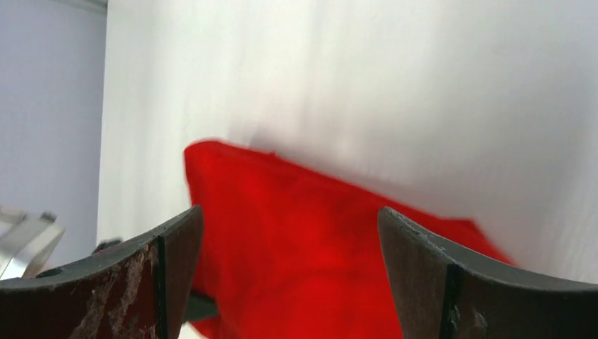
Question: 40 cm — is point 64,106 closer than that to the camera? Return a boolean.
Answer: false

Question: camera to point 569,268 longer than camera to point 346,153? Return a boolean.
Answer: false

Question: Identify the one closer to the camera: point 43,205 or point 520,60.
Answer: point 520,60

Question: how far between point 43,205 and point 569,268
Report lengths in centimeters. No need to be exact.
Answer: roughly 84 cm

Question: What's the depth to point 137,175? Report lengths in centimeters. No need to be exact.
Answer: roughly 47 cm

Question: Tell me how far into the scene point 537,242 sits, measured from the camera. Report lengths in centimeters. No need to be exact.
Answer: roughly 14 cm

